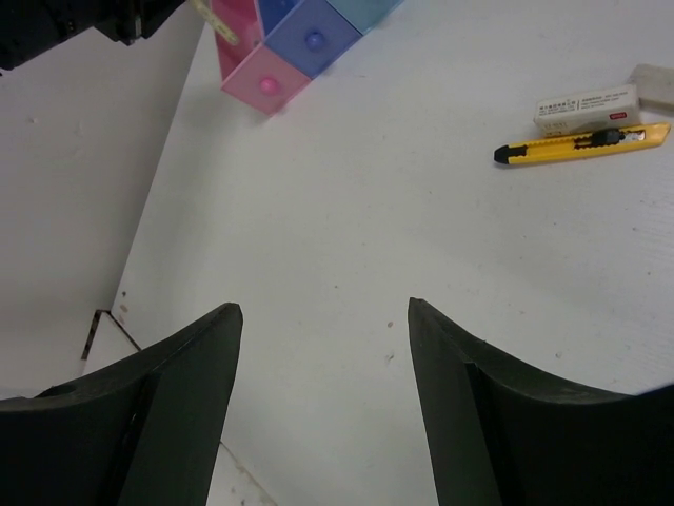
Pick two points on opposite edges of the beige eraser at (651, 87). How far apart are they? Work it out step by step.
Actual size ≈ 2.5 cm
Endpoints: (651, 65), (651, 106)
Apparent size = 106 - 65 = 41 px
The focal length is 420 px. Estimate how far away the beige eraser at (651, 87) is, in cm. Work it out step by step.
Depth = focal length * actual size / apparent size = 420 * 2.5 / 41 = 25.6 cm
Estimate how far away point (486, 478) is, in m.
0.072
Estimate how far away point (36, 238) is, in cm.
64.1
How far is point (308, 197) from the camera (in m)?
0.444
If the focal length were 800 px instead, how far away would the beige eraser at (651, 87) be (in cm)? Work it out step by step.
Depth = focal length * actual size / apparent size = 800 * 2.5 / 41 = 48.8 cm
